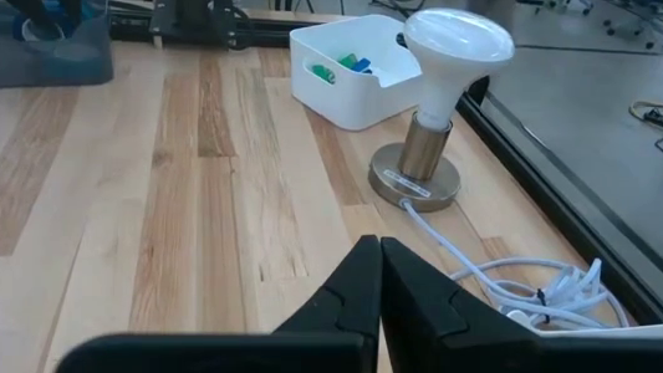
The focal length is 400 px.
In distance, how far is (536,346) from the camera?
0.035 m

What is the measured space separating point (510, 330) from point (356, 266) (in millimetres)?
33

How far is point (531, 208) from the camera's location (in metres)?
0.436

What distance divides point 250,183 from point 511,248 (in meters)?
0.263

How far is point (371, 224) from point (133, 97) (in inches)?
13.01

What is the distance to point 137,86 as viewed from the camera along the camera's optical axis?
51.4cm

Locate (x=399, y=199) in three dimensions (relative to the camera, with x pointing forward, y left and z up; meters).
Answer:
(0.403, -0.069, -0.013)

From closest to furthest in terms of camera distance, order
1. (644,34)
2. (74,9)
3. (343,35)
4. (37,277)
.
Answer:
1. (37,277)
2. (74,9)
3. (343,35)
4. (644,34)

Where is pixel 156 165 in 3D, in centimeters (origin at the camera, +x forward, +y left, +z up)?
(40.5, 17.4, 2.0)

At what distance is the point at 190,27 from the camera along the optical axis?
1.987 feet

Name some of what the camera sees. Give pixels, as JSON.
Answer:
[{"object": "grey see-through bin", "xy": [18, 39]}]

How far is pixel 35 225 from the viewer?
330 mm

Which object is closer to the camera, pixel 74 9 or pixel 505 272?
pixel 505 272

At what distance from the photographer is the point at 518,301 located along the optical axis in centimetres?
29.7

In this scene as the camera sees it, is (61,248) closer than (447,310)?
No

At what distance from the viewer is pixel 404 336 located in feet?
0.244

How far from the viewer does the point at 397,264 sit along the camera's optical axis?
84 mm

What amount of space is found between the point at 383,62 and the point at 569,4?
519.1 centimetres
